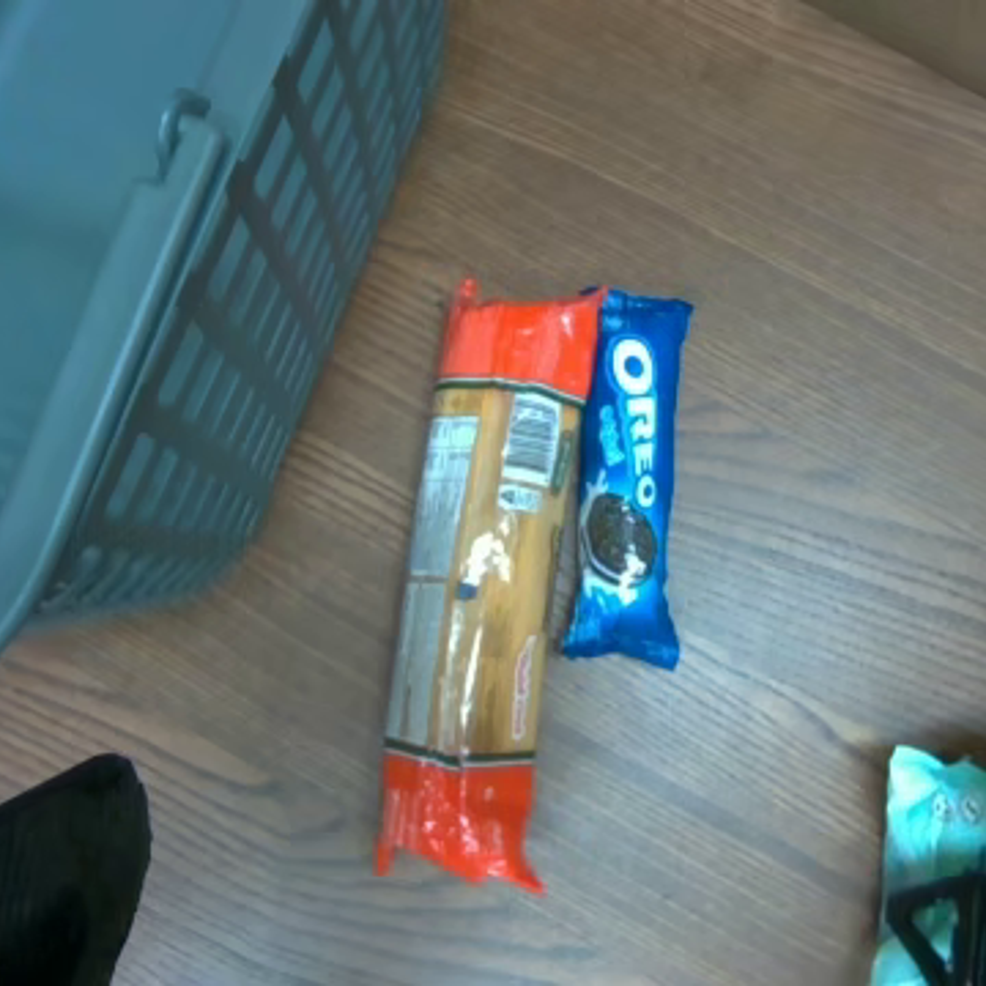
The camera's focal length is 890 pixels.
Input: How far forward is the long orange cracker pack @ <521, 343>, measured from the fingertips along where the gripper points?
Output: 14.2 in in the pointing direction.
Input: How far past the fingertips, in the pointing direction, is the blue Oreo pack @ <625, 625>?
Output: 11.7 in.
Input: By how much, and which way, is the long orange cracker pack @ <521, 343> off to the side of the gripper?
Output: From here, 1.6 in to the left.
